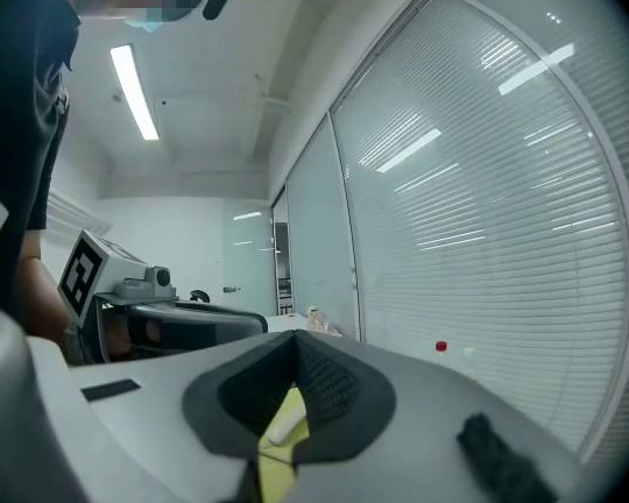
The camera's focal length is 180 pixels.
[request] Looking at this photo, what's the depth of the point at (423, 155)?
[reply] 2.0 ft or so.
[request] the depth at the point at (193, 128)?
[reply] It's roughly 6.6 ft from the lens.
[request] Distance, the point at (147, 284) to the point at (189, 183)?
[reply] Looks like 10.8 ft.
